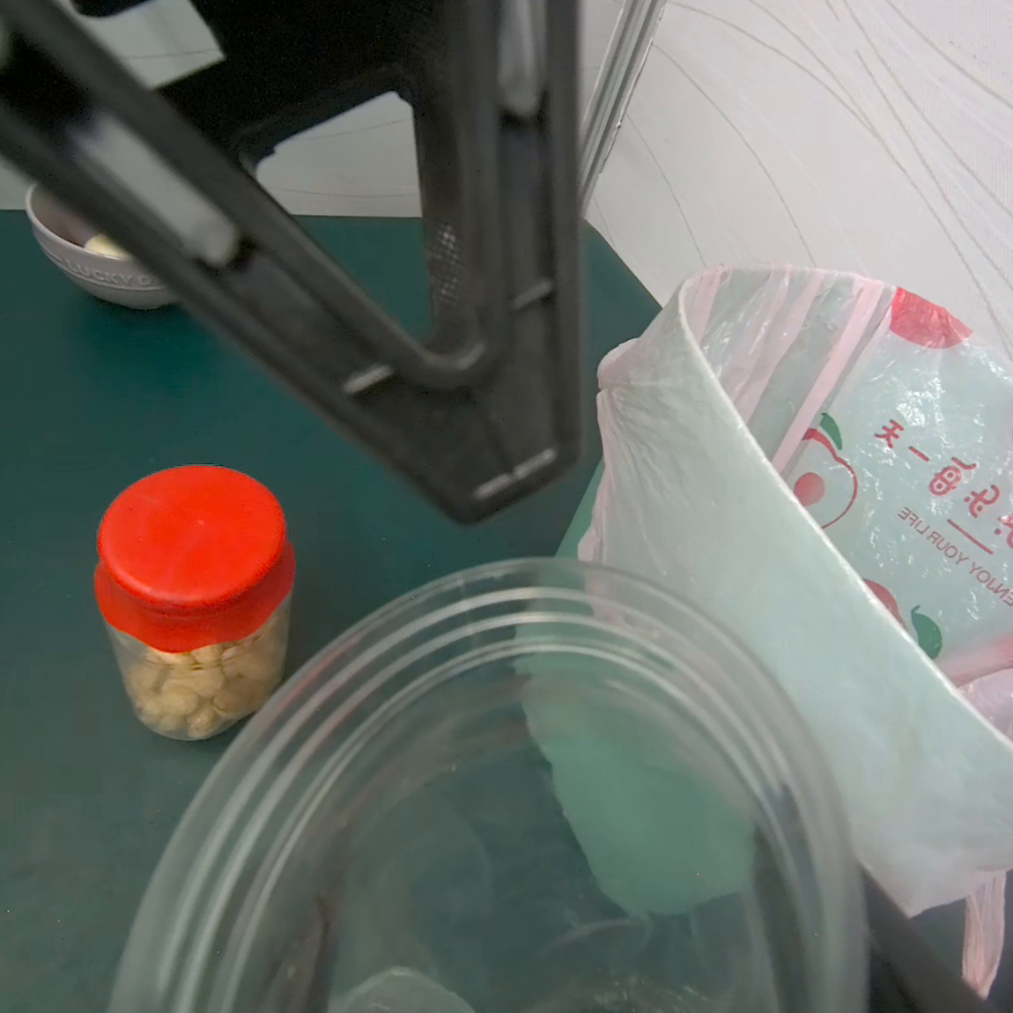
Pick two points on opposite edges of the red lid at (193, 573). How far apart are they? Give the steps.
Physical size ~ 7.2 cm
Edges: (169, 470), (210, 643)
Size in pixels = sqrt((210 - 169)**2 + (643 - 470)**2) = 178 px
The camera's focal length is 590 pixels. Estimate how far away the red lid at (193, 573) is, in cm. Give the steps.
Distance = focal length * physical size / size in pixels = 590 * 7.2 / 178 = 23.9 cm
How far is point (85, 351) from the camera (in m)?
0.428
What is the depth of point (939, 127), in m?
0.507
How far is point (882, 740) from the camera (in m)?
0.158
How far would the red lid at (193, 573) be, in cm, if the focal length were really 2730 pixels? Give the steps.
Distance = focal length * physical size / size in pixels = 2730 * 7.2 / 178 = 110.4 cm
